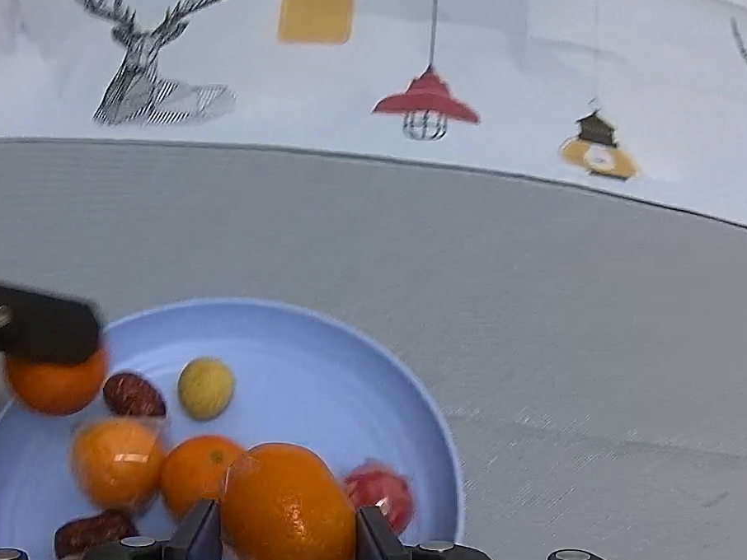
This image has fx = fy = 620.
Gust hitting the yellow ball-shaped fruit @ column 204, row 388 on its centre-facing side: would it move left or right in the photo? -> Left.
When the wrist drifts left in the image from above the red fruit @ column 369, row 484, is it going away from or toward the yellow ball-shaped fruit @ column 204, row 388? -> Toward.
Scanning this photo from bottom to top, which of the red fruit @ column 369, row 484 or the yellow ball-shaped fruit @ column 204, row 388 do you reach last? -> The yellow ball-shaped fruit.
